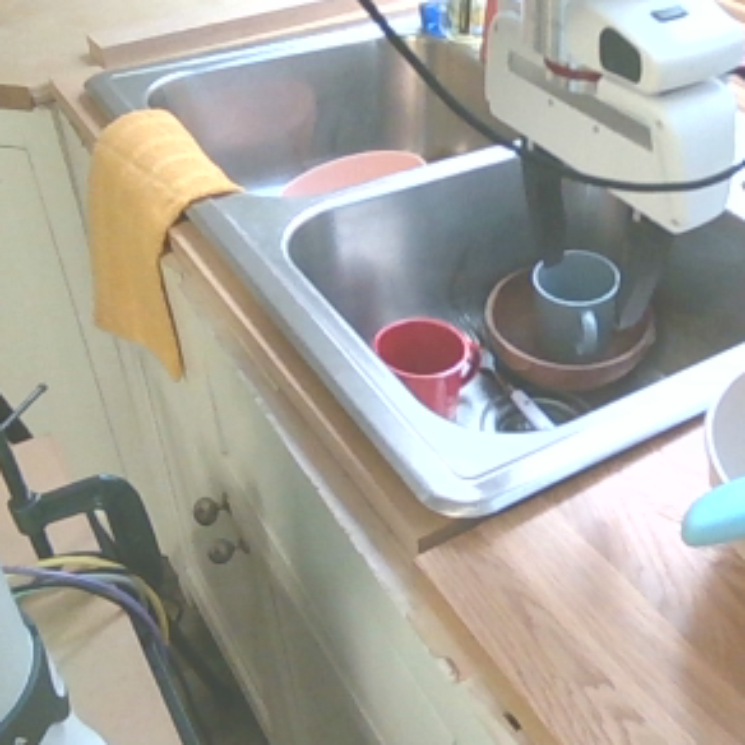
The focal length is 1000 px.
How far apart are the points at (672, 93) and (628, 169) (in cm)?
6.4
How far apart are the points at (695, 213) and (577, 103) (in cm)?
10.3
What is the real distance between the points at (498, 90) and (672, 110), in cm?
17.7
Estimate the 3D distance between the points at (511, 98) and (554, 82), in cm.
5.0
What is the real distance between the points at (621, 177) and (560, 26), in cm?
9.2
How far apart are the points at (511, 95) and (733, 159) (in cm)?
17.0
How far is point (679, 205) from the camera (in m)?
0.535
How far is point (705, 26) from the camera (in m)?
0.510
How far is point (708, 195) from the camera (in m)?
0.534
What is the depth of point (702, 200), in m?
0.534
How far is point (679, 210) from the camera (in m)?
0.537
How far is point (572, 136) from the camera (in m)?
0.600
